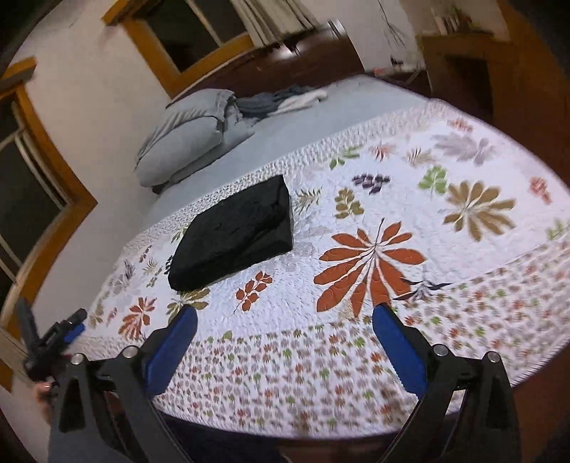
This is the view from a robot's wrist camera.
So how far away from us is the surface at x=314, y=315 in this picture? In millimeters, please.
about 309 mm
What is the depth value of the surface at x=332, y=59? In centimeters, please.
about 132.2 cm
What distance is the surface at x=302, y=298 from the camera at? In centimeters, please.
about 34.0 cm
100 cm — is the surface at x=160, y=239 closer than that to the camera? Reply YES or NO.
YES
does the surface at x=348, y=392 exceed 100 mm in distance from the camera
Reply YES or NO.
YES
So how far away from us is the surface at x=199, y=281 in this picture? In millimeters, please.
about 453 mm
